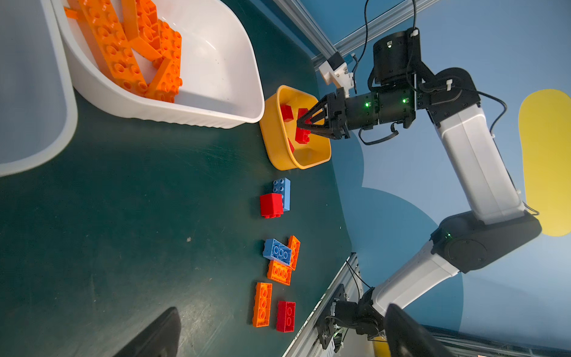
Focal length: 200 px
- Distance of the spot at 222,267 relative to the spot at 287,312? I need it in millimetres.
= 167
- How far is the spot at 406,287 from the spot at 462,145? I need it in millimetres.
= 284
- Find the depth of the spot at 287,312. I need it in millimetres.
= 371
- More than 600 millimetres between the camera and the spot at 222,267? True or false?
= false
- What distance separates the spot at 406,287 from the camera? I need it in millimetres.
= 426
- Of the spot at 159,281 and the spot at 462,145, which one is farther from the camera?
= spot at 462,145
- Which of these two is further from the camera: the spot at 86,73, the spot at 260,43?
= spot at 260,43
